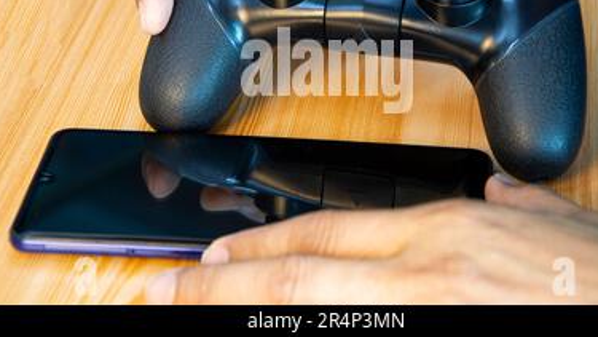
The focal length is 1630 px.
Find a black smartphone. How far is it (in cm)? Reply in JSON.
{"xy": [217, 187], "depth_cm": 55.4}
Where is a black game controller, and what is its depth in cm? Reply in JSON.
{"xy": [393, 0], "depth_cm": 57.5}
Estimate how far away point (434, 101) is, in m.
0.602
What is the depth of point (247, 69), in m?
0.594
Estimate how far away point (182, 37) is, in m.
0.580
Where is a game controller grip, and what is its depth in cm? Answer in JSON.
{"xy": [538, 98], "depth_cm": 55.9}
